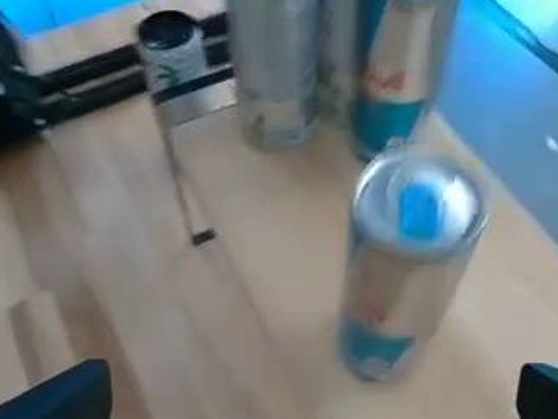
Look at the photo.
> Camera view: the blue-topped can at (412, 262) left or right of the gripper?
right
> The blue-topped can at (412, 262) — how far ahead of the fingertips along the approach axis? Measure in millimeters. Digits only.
105
